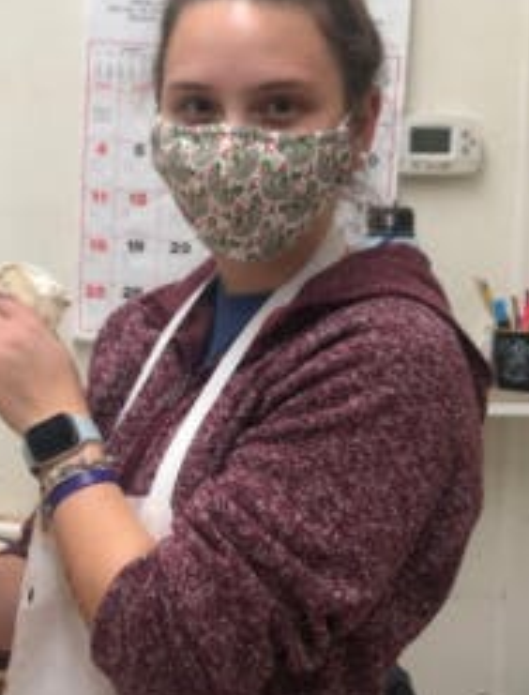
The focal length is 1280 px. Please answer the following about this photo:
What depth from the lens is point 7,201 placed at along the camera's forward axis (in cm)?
201

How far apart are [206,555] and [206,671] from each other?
0.08 metres

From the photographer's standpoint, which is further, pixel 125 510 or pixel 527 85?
pixel 527 85

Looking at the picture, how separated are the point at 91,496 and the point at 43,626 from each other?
0.56ft

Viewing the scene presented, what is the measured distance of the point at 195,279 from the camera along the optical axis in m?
1.18

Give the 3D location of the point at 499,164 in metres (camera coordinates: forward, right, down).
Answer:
(2.11, 0.37, -0.28)

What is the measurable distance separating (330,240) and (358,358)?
21 cm

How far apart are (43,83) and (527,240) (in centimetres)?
81

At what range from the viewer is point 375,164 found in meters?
2.06

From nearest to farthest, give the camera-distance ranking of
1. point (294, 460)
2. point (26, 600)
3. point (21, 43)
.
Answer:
point (294, 460) → point (26, 600) → point (21, 43)

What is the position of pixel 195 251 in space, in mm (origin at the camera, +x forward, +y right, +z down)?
(2038, -110, -149)

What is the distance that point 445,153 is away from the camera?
81.4 inches

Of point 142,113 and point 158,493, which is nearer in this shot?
point 158,493

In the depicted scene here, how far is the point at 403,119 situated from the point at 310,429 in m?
1.27

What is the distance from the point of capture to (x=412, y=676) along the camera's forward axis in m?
2.14

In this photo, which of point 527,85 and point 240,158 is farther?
point 527,85

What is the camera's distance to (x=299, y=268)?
42.7 inches

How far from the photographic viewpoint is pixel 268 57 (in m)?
1.01

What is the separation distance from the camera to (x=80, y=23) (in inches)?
78.8

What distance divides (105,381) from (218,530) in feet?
1.16

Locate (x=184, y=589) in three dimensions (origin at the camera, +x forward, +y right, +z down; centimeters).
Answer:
(84, -5, 16)

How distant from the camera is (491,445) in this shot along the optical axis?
214 cm

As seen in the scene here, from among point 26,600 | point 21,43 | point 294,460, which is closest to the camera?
point 294,460
